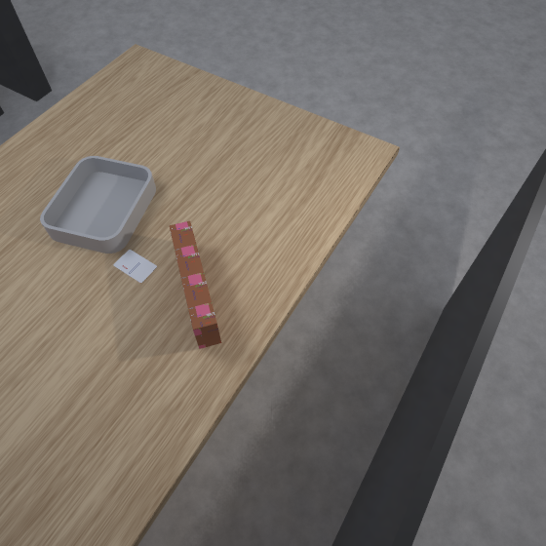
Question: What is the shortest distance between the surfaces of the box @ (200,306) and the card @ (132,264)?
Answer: about 5 centimetres

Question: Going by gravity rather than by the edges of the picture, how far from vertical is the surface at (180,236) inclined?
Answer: about 90 deg

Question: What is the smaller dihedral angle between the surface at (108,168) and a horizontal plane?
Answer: about 89 deg

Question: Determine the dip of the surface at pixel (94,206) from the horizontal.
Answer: about 0 deg

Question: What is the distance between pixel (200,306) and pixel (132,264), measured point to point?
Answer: about 25 centimetres

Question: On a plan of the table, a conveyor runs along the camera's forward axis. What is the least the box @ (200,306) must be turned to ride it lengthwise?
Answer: about 16 deg

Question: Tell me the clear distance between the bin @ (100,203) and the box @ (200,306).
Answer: about 12 centimetres

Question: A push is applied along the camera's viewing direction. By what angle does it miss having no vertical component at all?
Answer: about 57 deg

